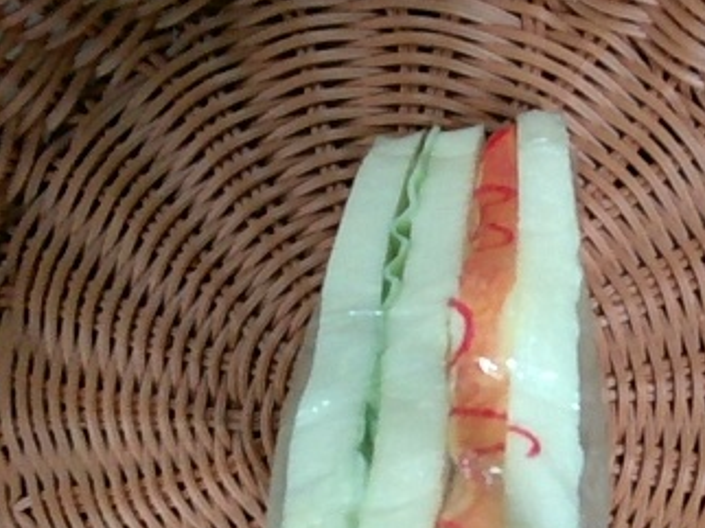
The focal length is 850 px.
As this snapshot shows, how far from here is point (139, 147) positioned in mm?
229

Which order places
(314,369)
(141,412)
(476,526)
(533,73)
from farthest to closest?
1. (141,412)
2. (533,73)
3. (314,369)
4. (476,526)

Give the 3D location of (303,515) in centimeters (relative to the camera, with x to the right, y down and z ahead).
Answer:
(-0.8, 4.1, 13.7)

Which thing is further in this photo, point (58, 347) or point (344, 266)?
point (58, 347)

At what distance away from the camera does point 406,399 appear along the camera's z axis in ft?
0.476

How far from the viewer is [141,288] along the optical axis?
9.01 inches

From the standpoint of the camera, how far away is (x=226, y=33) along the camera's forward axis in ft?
0.729

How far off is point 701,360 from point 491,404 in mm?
91

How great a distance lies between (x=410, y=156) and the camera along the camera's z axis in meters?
0.194

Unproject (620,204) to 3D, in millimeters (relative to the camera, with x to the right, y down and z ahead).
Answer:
(66, -15, 204)

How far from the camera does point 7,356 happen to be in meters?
0.236

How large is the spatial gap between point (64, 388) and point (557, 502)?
0.490 ft

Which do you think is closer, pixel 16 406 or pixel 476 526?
pixel 476 526

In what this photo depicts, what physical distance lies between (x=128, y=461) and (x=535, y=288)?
0.130 meters

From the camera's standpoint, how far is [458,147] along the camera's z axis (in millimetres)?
191

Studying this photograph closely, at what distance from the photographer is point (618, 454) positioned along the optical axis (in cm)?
20.8

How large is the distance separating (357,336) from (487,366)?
0.027 m

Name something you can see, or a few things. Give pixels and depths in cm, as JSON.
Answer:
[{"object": "sandwich", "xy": [445, 502], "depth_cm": 13.0}]
